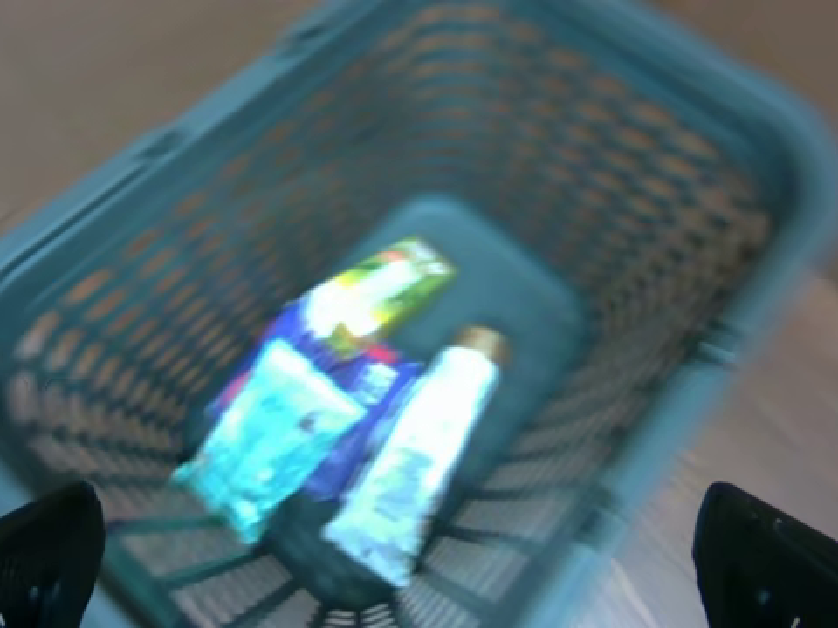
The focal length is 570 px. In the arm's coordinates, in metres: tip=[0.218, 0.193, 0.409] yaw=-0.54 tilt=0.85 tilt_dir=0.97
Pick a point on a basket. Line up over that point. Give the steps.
Basket: at (533, 129)
Where the gripper would land: (354, 540)
Offset right in the image ≈ 0.134 m
Offset up in the image ≈ 0.311 m
Image right, in the arm's axes = (cos(yaw), sin(yaw)) = (cos(-0.54), sin(-0.54)) = (0.858, -0.514)
Image up, in the arm's axes = (-sin(yaw), cos(yaw)) = (0.514, 0.858)
Move = offset right × image right + offset up × image up = 0.134 × (0.858, -0.514) + 0.311 × (0.514, 0.858) = (0.275, 0.198) m
Goal = tip + move = (0.218, 0.193) + (0.275, 0.198) = (0.493, 0.391) m
Length of the move = √(0.275² + 0.198²) = 0.339 m
Lined up already (within 0.02 m)? 0.339 ≥ 0.02, so no
